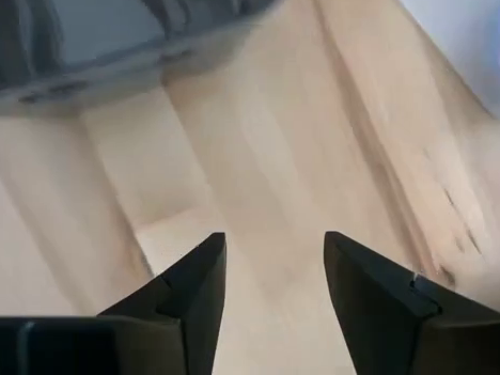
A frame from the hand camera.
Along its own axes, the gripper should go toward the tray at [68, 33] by 95 millimetres left and 66 millimetres up.
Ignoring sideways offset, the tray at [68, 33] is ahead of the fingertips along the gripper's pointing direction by 80 millimetres.
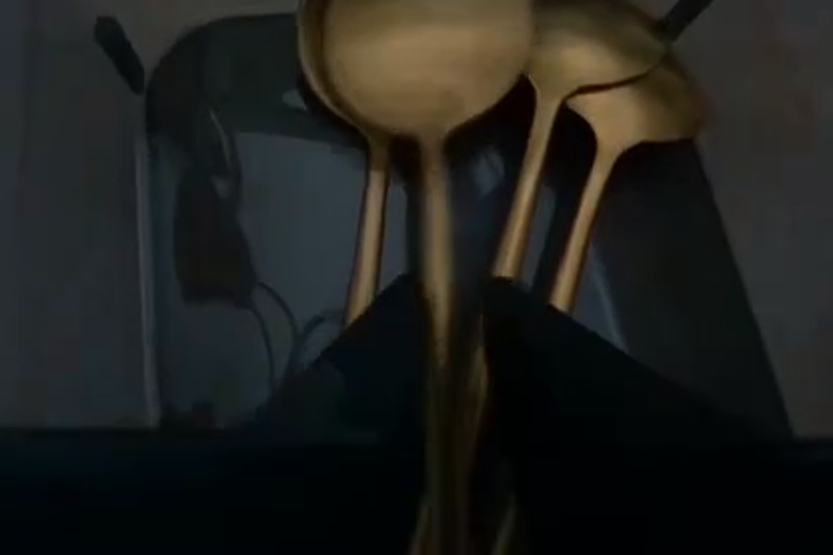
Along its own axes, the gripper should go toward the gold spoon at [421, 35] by 7 millimetres left and 43 millimetres up.
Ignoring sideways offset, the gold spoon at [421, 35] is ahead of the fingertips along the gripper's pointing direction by 32 millimetres.
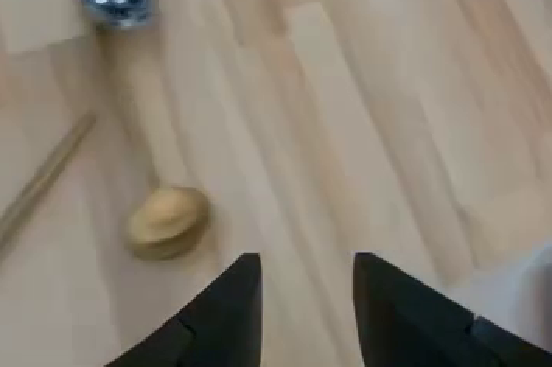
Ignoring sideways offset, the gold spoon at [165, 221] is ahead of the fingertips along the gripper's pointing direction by 108 millimetres.
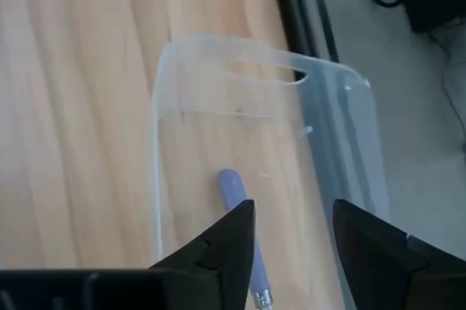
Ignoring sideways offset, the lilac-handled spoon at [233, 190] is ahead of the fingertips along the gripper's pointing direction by 100 millimetres.
